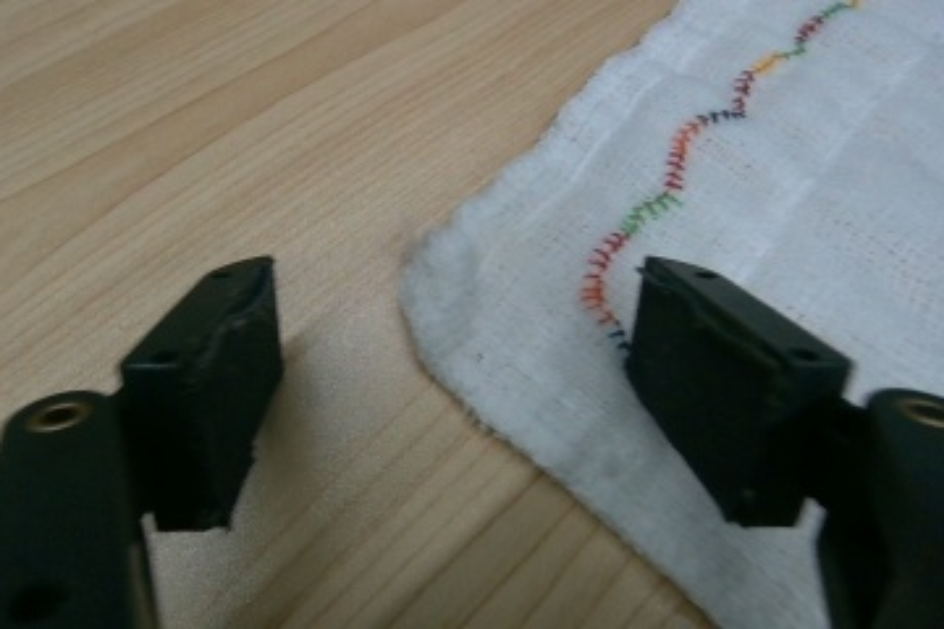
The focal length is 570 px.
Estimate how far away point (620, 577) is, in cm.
9.1
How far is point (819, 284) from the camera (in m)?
0.12
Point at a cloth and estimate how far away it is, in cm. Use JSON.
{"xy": [756, 150], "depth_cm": 13.2}
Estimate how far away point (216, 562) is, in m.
0.09
